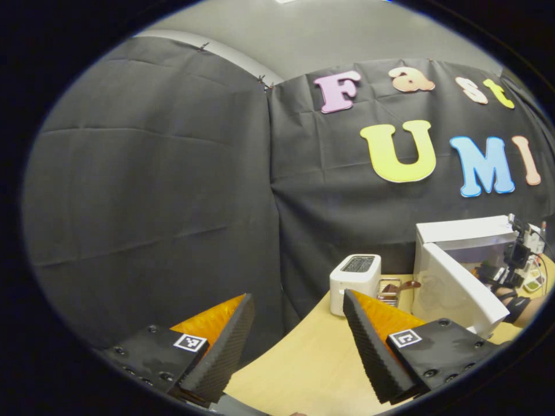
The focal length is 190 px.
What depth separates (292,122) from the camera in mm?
989

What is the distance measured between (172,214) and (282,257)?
694 mm

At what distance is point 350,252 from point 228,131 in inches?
34.37

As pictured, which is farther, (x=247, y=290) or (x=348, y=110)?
(x=348, y=110)

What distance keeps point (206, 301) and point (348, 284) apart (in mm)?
498

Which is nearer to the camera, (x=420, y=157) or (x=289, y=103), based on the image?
(x=420, y=157)

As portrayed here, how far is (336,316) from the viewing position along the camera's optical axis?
486 mm

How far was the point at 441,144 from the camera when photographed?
0.543 meters

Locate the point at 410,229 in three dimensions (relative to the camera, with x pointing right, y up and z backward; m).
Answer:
(0.575, -0.103, -0.651)

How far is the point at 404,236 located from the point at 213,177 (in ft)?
2.815

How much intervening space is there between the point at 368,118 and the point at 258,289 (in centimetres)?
110.1

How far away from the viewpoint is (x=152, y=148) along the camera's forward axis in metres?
0.491

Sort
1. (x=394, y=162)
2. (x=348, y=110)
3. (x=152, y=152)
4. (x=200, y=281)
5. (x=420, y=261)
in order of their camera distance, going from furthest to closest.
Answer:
1. (x=348, y=110)
2. (x=394, y=162)
3. (x=200, y=281)
4. (x=152, y=152)
5. (x=420, y=261)

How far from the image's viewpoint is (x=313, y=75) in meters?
0.953

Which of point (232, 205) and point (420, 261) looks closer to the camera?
point (420, 261)

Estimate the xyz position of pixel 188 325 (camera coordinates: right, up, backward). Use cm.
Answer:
(-5.6, -7.9, -8.1)

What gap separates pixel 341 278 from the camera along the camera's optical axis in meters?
0.469

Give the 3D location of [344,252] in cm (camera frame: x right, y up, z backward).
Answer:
(32.5, -24.5, -83.2)

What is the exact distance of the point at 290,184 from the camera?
95.2 centimetres

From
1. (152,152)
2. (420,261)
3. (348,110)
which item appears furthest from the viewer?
(348,110)

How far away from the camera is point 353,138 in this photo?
80.0 centimetres

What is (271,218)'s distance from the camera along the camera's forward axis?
0.934 meters

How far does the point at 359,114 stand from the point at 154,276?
119.2 cm
